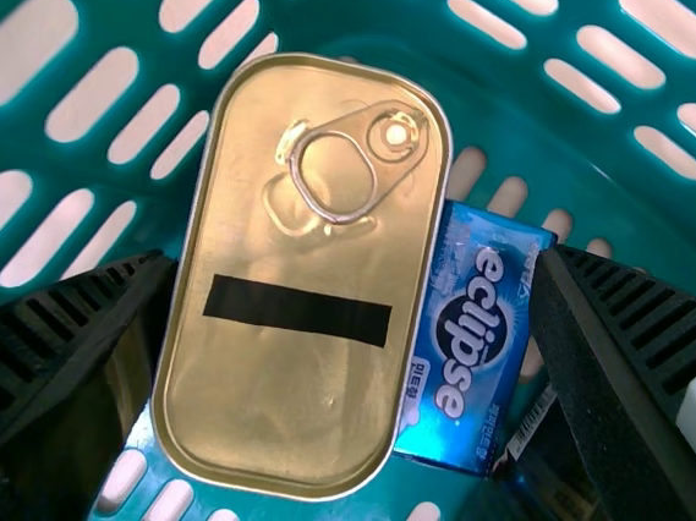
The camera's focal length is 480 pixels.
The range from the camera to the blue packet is 14 cm.
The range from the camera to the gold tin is 11 cm.
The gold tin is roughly 6 cm across.
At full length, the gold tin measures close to 10 cm.
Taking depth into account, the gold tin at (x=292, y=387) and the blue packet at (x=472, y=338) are 6 cm apart.
